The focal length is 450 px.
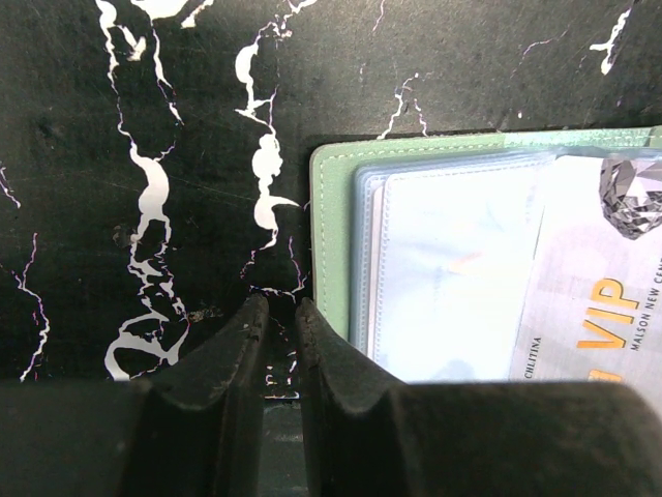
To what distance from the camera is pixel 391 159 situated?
133 mm

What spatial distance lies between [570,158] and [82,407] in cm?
14.2

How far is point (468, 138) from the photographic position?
134 mm

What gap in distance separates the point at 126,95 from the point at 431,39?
0.082 metres

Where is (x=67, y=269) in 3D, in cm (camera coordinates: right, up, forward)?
(-8.1, -0.7, 13.0)

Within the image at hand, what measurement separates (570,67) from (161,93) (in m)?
0.114

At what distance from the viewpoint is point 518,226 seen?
140mm

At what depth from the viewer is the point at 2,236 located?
0.122 m

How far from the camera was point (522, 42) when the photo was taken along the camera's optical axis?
0.418 feet

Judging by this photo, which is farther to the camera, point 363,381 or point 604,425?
point 363,381

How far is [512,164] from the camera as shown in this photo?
13.4cm

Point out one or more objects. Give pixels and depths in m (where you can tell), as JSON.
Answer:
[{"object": "clear sleeve", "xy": [456, 280]}, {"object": "open holder", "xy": [327, 207], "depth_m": 0.135}, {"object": "desk", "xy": [11, 155], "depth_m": 0.113}]

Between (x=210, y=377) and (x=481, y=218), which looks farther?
(x=481, y=218)

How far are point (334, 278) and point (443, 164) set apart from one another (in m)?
0.047

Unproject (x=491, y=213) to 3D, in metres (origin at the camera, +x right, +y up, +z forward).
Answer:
(0.047, 0.010, 0.136)

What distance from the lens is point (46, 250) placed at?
12.6 cm

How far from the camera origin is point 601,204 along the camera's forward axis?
0.137 metres

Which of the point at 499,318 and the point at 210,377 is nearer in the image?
the point at 210,377
